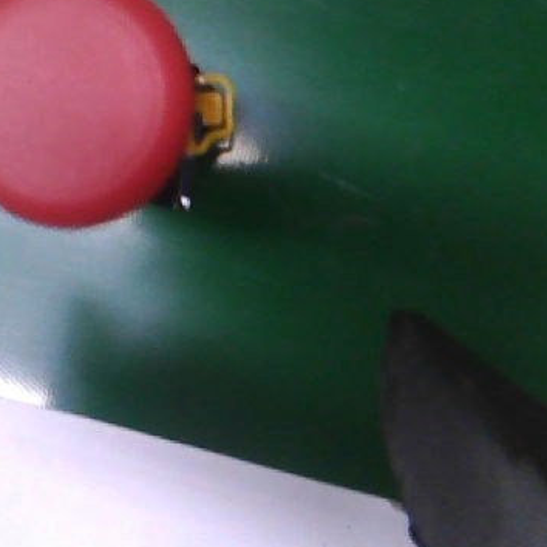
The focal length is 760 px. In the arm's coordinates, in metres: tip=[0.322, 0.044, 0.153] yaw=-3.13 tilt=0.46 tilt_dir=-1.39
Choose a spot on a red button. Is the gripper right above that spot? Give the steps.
Red button: at (71, 78)
Spot straight below the gripper: (205, 326)
Gap right in the image ~ -0.010 m
Gap up in the image ~ 0.040 m
Image right, in the arm's axes = (cos(yaw), sin(yaw)) = (cos(-3.13), sin(-3.13)) = (-1.000, -0.012)
Image up, in the arm's axes = (-sin(yaw), cos(yaw)) = (0.012, -1.000)
Move = gap right * image right + gap up * image up = -0.010 * (-1.000, -0.012) + 0.040 * (0.012, -1.000) = (0.010, -0.040) m
Target = tip + move = (0.322, 0.044) + (0.010, -0.040) = (0.332, 0.004) m
Length of the move = sqrt(0.010**2 + (-0.040)**2) = 0.041 m
Lined up (within 0.02 m)? 0.041 >= 0.02, so no
